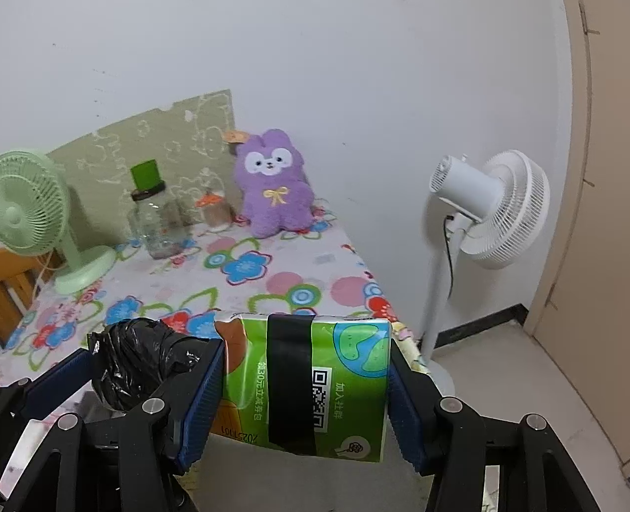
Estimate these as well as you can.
Is there a green tissue pack in this image? Yes or no? -> yes
I need to know: is the spot at pixel (541, 125) nearer the camera than the spot at pixel (543, 309) is? Yes or no? -> yes
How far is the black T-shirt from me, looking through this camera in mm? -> not in frame
